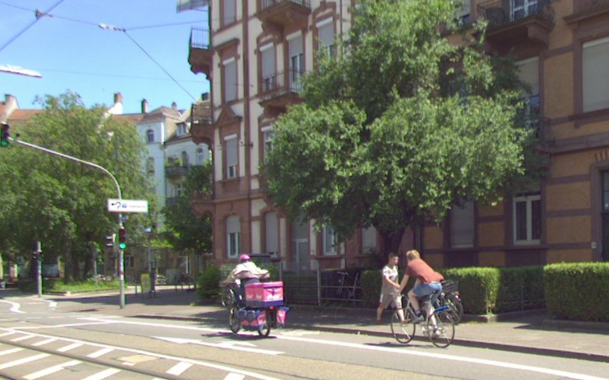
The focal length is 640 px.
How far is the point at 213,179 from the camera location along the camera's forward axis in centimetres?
3479

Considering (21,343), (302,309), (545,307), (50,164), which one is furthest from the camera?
(50,164)

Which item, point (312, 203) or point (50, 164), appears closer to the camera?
point (312, 203)

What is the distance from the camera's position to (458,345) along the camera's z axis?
1058 cm

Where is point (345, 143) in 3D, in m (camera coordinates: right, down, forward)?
(1.08, -1.16, 16.74)

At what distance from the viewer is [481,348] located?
9.99 m

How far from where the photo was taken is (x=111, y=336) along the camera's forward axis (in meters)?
14.6

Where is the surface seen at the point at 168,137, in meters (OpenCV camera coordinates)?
(-14.91, -5.61, 77.66)

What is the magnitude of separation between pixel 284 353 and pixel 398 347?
1.91 meters

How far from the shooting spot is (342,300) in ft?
62.0

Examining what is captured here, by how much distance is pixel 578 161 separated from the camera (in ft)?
58.0

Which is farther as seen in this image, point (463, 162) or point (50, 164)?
point (50, 164)

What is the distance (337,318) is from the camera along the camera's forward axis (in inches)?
620

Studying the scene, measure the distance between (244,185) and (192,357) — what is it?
20884 millimetres

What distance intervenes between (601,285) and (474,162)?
13.9 feet

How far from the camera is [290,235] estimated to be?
28.5m

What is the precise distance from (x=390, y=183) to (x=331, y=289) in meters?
4.84

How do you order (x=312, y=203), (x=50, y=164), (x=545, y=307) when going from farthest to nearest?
(x=50, y=164)
(x=312, y=203)
(x=545, y=307)

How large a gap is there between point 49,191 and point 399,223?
33735 millimetres

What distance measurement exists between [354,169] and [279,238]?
1317 centimetres

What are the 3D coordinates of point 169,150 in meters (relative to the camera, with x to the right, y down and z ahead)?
(-14.79, -4.21, 77.23)

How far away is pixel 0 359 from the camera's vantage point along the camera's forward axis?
11.5 m

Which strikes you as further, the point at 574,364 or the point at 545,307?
the point at 545,307
